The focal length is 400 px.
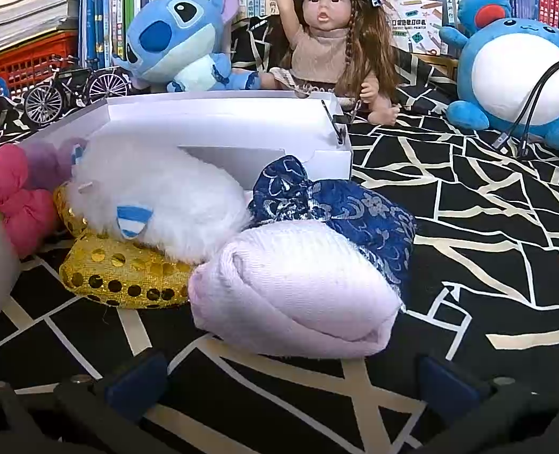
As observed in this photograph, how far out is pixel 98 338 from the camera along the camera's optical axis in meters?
0.162

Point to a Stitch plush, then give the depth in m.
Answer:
(178, 40), 0.474 m

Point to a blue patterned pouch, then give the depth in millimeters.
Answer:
[354, 210], 198 millimeters

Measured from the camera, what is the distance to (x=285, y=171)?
21.0 centimetres

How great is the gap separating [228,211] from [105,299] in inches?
2.64

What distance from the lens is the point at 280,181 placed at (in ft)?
0.670

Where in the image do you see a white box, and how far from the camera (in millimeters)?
(221, 130), 419 millimeters

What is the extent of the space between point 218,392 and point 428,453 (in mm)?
96

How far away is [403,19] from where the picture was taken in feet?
1.855

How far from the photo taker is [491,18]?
47.8 centimetres

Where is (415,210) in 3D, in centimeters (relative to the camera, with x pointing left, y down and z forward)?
(-9.7, -1.3, 27.3)

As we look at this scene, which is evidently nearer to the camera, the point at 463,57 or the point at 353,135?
the point at 353,135

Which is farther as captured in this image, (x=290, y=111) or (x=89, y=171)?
(x=290, y=111)

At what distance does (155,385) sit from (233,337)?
0.036 metres

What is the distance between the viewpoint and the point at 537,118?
42.5 cm

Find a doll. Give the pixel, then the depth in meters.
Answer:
[333,40], 0.499 meters

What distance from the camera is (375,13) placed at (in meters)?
0.471

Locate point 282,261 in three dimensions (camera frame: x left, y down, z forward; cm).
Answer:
(-0.1, 1.2, 14.1)

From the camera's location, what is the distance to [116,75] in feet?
1.850

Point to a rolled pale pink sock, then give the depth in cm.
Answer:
(296, 290), 13.8 cm

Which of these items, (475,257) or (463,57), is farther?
(463,57)

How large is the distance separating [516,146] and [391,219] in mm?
355
